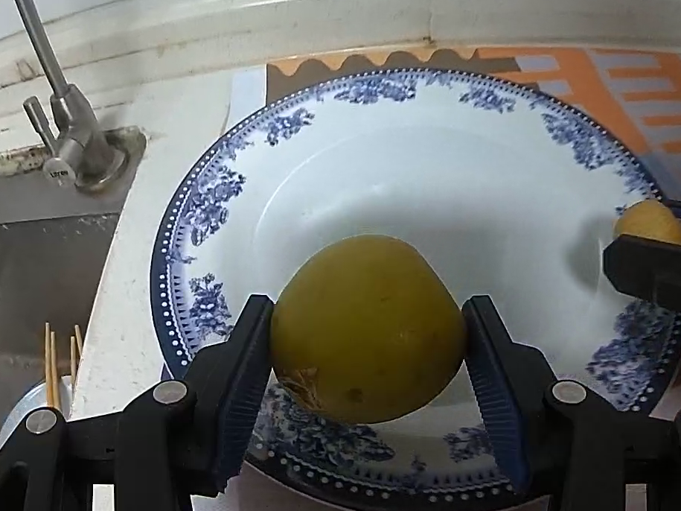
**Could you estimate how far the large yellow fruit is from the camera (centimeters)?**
9.4 cm

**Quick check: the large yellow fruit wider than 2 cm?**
Yes

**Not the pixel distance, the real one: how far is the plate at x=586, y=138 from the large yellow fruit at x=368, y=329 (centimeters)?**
16.9 cm

